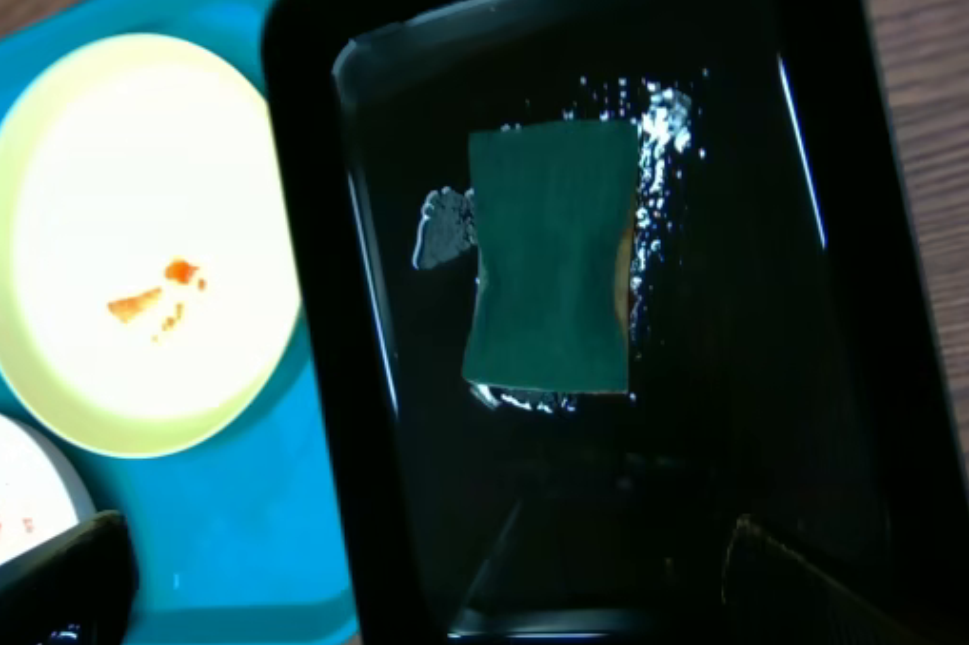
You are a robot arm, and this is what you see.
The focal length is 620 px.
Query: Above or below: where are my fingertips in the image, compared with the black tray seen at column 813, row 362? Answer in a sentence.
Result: The fingertips appear below the black tray seen at column 813, row 362 in the image.
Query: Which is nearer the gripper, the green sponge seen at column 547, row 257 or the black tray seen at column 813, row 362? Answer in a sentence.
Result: Weighing the black tray seen at column 813, row 362 against the green sponge seen at column 547, row 257, the one closer to the hand is the green sponge.
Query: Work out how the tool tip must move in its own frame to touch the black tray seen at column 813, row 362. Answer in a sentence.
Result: The fingertips will meet the black tray seen at column 813, row 362 after a gripper-frame move of 13.1 cm right, 2.8 cm down and 11.3 cm forward.
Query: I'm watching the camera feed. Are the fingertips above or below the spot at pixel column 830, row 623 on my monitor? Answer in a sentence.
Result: The fingertips appear above the spot at pixel column 830, row 623 in the picture.
